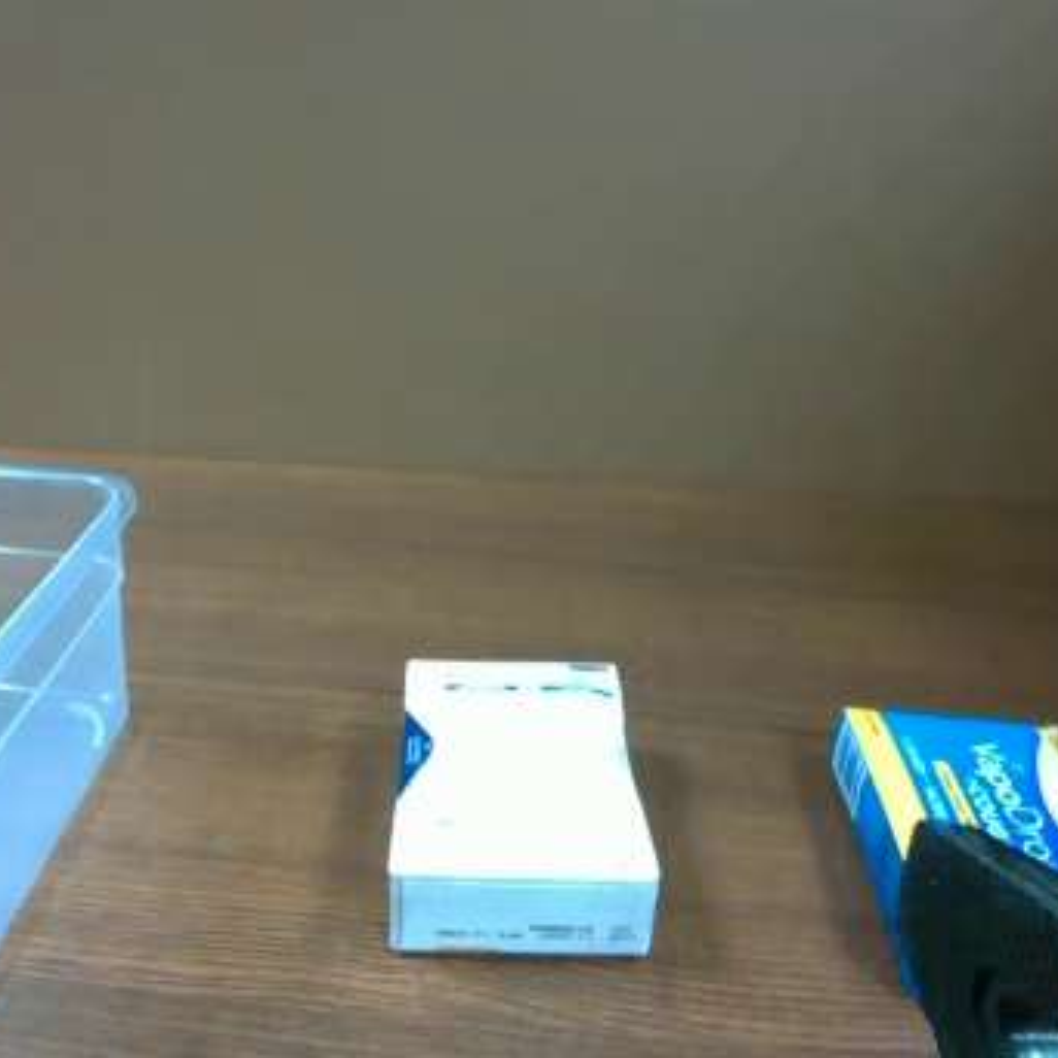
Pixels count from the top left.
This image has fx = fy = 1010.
1. How much jaw opening does the white Panadol box at (521,858) require? Report lengths in centimetres. Write numbers in words.
eight centimetres
